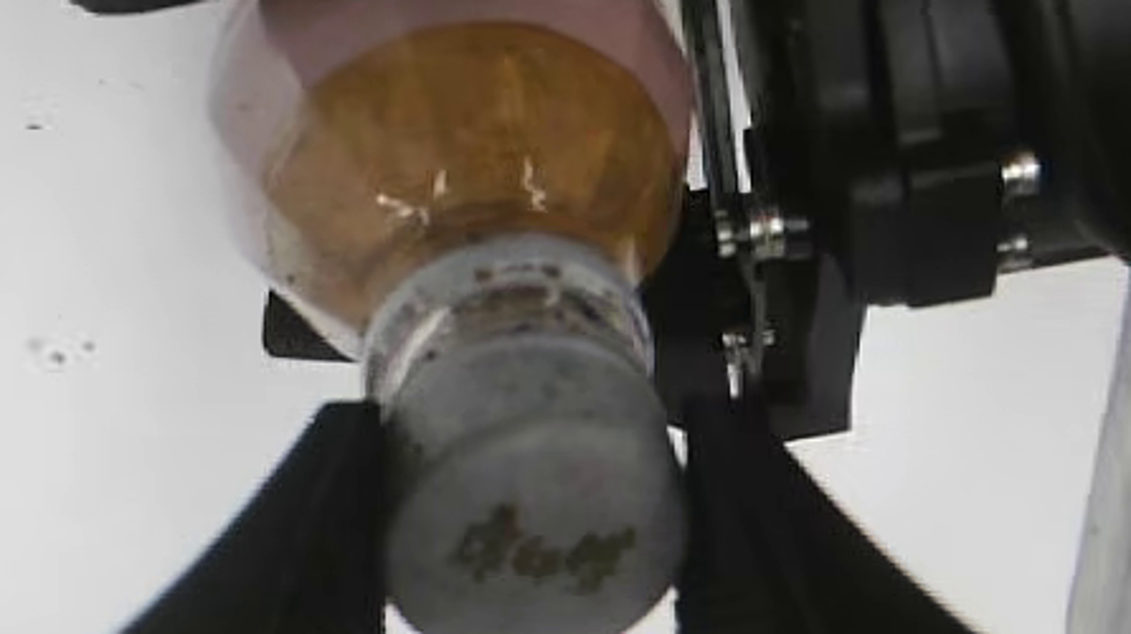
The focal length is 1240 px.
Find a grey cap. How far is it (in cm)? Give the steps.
Position in the image: (536, 533)
Endpoints: (394, 462), (667, 436)
Apparent span = √((667 - 394)² + (462 - 436)²) = 274 px
Actual span ≈ 2.4 cm
Distance = focal length × actual span / apparent span = 1240 × 2.4 / 274 = 10.9 cm
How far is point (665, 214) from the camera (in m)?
0.151
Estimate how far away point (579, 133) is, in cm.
13.7
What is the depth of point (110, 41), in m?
0.310
